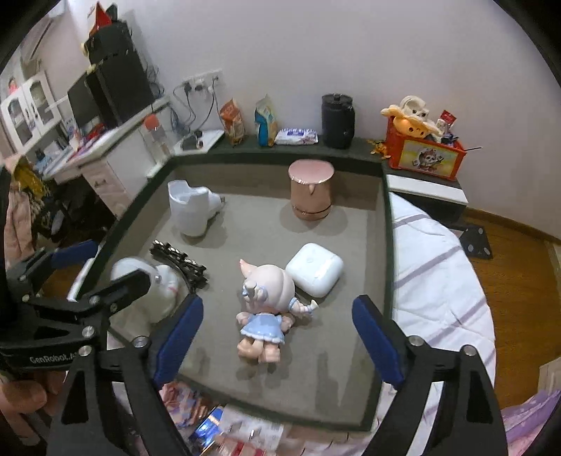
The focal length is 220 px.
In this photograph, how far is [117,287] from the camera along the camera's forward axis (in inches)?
4.02

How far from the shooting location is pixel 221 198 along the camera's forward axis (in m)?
0.266

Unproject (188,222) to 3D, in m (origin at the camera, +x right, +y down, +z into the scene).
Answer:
(-0.094, -0.019, 0.218)

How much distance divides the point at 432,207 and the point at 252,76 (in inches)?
37.57

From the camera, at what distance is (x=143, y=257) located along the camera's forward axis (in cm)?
23.3

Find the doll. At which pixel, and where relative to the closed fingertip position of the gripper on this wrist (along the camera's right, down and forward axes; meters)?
(267,309), offset (-0.008, 0.013, 0.022)

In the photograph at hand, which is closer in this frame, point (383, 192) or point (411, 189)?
point (383, 192)

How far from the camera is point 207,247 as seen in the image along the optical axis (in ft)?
0.747

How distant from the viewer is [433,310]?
15.2 cm

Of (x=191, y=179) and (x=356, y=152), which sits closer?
(x=191, y=179)

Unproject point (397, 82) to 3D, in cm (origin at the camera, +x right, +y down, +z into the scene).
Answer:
(51.3, -66.7, 62.4)

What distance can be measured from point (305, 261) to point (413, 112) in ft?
2.497

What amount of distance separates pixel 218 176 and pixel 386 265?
0.227 metres

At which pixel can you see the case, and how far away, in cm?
(315, 269), 17.2 cm

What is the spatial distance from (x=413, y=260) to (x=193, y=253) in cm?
23.1

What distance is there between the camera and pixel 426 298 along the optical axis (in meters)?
0.160

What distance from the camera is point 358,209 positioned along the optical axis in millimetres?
232

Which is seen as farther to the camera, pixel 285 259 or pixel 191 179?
pixel 191 179

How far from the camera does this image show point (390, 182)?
2.296 ft
